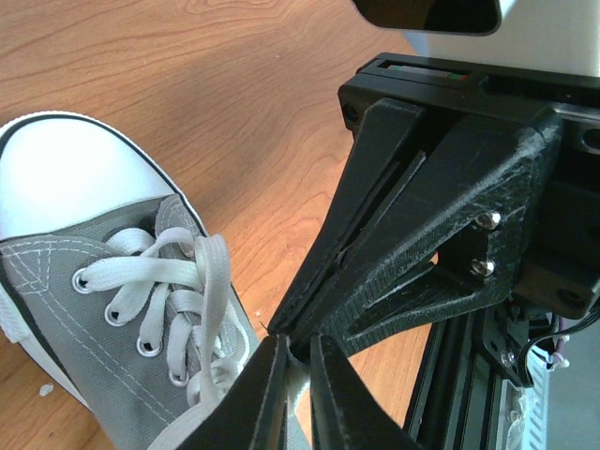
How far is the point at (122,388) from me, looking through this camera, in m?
0.127

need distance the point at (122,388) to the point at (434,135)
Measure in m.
0.133

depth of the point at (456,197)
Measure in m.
0.087

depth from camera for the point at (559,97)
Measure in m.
0.095

